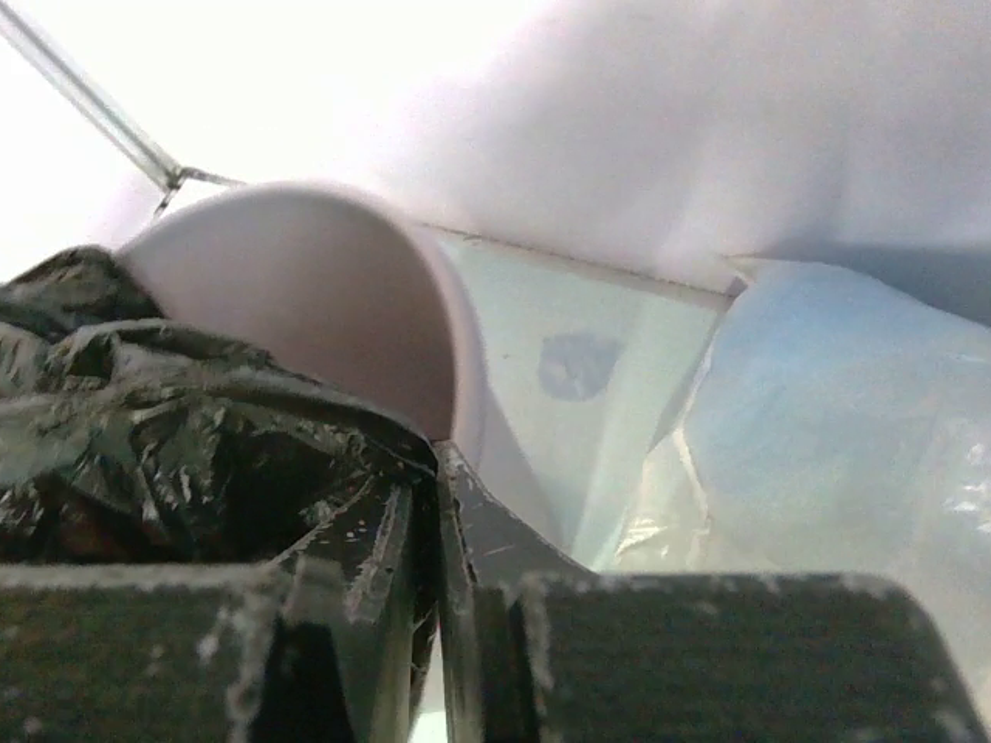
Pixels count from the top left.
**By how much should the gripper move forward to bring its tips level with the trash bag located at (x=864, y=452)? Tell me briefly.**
It's 7.2 centimeters.

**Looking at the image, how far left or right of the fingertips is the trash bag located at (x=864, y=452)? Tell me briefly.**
19.3 centimeters right to line up with the trash bag located at (x=864, y=452).

